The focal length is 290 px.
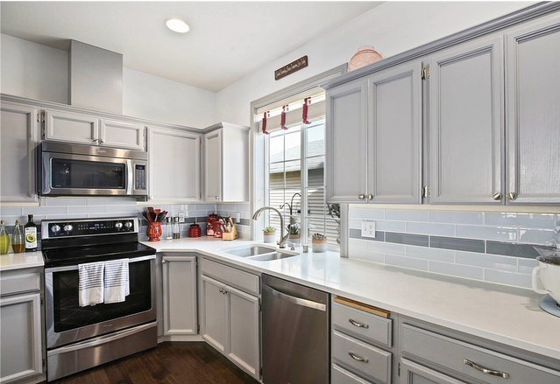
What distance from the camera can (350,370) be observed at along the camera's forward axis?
1.44 metres

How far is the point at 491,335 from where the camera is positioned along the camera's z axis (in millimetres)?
1005

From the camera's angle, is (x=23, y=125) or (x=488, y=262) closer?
(x=488, y=262)

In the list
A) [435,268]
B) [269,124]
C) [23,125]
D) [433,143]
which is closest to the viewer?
[433,143]

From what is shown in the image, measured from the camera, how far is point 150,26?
2312 mm

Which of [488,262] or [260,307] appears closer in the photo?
[488,262]

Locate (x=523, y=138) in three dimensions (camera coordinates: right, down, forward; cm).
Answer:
(101, -22, 120)

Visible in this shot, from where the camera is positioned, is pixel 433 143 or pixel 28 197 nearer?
pixel 433 143

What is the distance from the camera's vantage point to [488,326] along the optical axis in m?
1.05

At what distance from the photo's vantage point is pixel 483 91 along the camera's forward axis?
4.30 ft

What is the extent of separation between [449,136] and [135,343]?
2.79m

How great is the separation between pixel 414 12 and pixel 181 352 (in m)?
3.17

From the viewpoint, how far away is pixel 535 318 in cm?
112

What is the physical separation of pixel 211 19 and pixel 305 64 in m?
0.85

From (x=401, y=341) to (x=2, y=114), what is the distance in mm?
3010

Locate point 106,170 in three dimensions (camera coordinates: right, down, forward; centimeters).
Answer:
(-156, -20, 259)

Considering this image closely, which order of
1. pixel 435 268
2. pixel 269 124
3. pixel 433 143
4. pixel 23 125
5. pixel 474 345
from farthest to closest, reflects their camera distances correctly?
1. pixel 269 124
2. pixel 23 125
3. pixel 435 268
4. pixel 433 143
5. pixel 474 345

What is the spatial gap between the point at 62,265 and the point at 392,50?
2.82m

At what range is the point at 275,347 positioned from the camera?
1.86 metres

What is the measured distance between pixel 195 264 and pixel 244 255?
1.50ft

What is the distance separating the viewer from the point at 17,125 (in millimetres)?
2213

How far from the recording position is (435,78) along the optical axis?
4.82 feet

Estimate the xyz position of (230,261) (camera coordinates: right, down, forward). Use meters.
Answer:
(-0.39, 0.54, 2.23)
